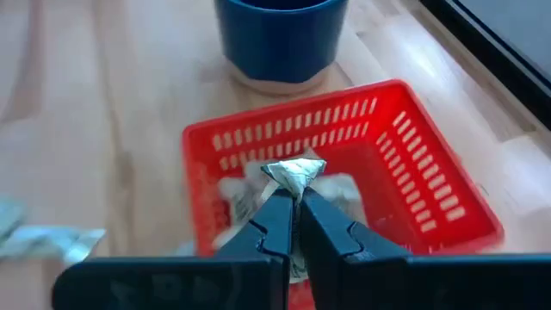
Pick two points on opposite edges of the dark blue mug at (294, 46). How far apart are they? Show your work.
Actual span ≈ 9.1 cm
Edge pixels: (223, 46), (336, 46)
Apparent span = 336 - 223 = 113 px
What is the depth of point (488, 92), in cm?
25.7
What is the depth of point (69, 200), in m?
0.21
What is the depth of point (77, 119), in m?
0.24
